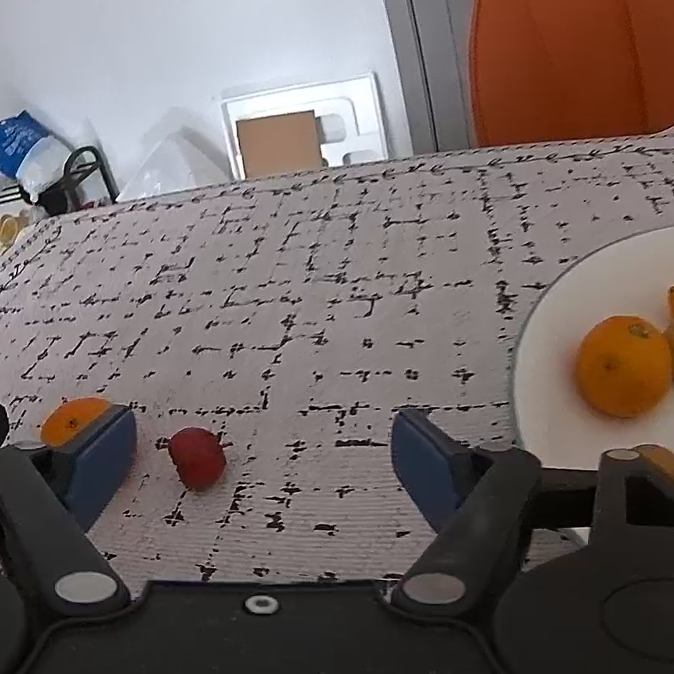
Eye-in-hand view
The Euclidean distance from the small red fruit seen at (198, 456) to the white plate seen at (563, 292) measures 16.2 centimetres.
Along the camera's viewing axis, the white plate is 21.9 centimetres out.
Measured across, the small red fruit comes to 2.1 centimetres.
